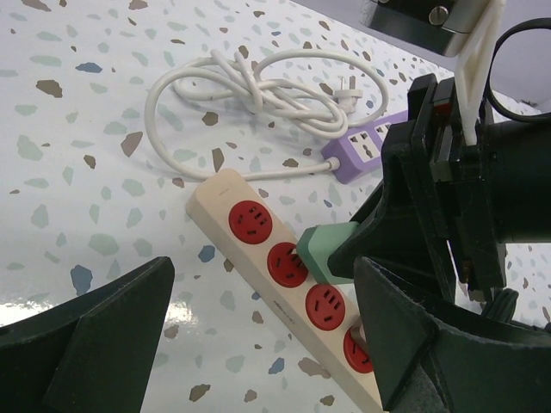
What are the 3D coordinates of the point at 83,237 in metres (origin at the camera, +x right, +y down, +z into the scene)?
(-0.138, 0.020, 0.234)

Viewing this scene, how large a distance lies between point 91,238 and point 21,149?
8.2cm

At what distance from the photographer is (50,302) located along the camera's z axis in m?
0.210

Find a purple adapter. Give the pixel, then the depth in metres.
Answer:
[362, 151], 0.360 metres

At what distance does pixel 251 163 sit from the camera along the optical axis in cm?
32.5

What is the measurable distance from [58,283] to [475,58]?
25.5 centimetres

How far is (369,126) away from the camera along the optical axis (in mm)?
384

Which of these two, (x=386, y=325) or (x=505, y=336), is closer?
(x=505, y=336)

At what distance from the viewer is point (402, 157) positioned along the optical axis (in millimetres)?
130

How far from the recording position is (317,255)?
0.764ft

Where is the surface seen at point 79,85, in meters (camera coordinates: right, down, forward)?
(-0.168, -0.103, 0.277)

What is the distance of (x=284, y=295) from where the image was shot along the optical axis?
254 millimetres

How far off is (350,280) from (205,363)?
0.389 ft

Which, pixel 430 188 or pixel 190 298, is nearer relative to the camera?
pixel 430 188

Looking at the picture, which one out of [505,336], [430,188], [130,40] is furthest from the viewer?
[130,40]

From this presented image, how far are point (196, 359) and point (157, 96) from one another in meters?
0.189

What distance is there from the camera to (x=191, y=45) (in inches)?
13.78

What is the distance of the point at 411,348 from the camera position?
8.6 cm

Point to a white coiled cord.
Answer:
[259,86]
